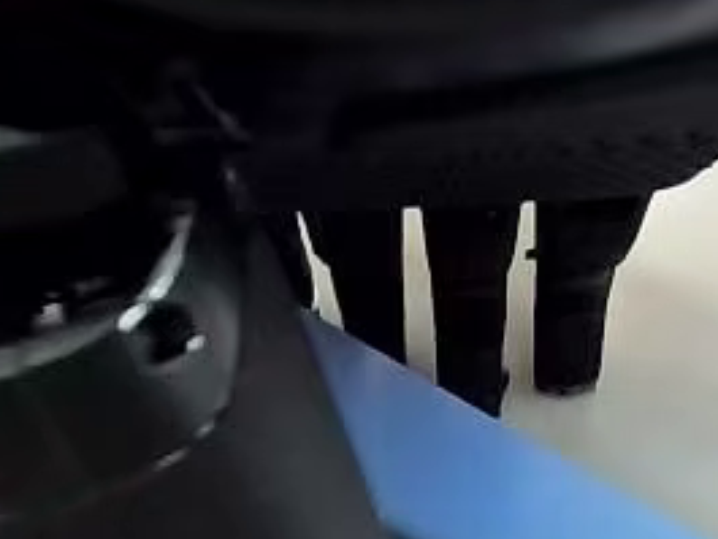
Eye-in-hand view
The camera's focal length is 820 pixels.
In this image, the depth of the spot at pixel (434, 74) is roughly 0.06 m.
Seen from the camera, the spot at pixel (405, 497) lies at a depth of 0.09 m.
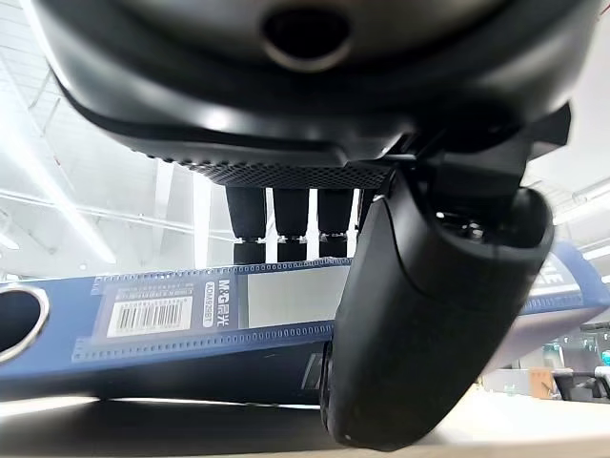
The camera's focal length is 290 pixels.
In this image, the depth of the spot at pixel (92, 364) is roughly 0.10 m.
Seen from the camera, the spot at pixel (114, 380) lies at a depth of 0.11 m.
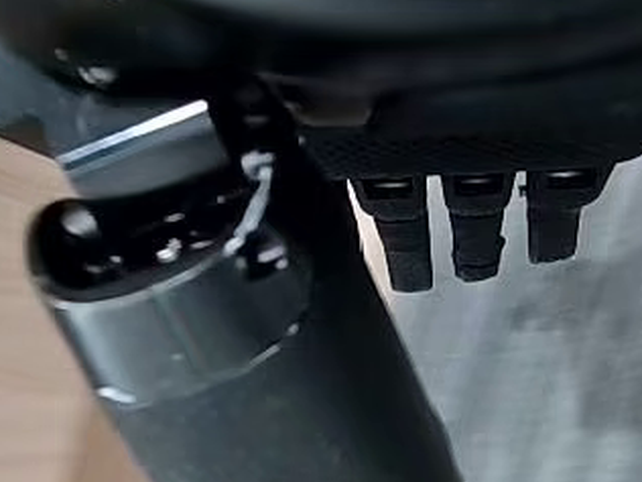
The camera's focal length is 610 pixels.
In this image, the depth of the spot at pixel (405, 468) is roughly 0.08 m.
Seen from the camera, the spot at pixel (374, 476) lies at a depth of 0.08 m.
